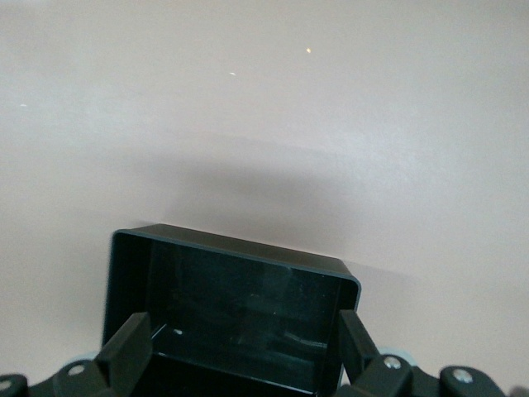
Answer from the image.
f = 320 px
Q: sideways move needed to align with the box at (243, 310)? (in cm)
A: That's 2.2 cm left.
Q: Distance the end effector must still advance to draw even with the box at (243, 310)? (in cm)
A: 32.1 cm forward.
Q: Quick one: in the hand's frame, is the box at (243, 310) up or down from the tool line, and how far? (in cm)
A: Move the gripper 15.2 cm down.
